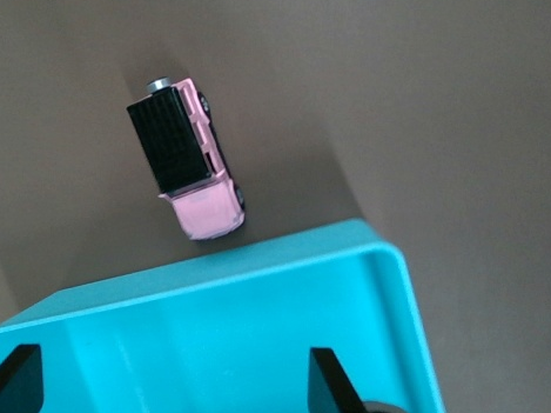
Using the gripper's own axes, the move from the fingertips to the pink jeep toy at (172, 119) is 1.5 centimetres left, 9.2 centimetres up and 18.3 centimetres forward.
